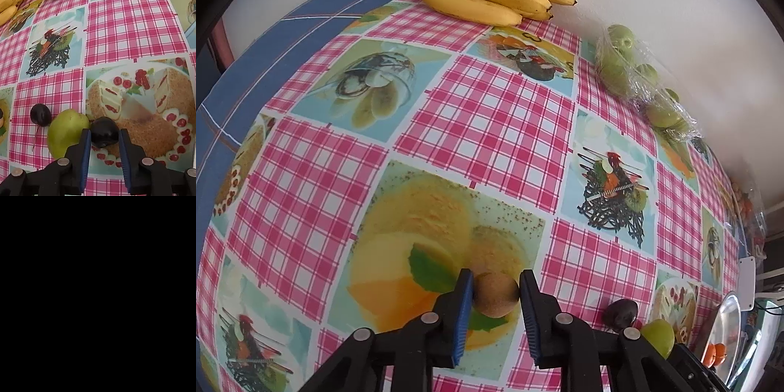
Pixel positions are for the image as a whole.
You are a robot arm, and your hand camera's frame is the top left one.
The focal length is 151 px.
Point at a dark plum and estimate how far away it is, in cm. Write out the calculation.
Pixel: (104, 131)
Edge pixels: (99, 117), (108, 145)
Apparent size = sqrt((108 - 99)^2 + (145 - 117)^2) = 29 px
Actual size ≈ 2.6 cm
Depth = focal length * actual size / apparent size = 151 * 2.6 / 29 = 13.5 cm
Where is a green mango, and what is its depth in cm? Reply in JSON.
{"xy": [67, 133], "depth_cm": 12.3}
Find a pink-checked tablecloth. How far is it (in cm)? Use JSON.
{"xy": [128, 24], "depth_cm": 17.6}
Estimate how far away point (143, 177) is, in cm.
6.9
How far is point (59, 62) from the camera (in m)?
0.193
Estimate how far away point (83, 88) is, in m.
0.168
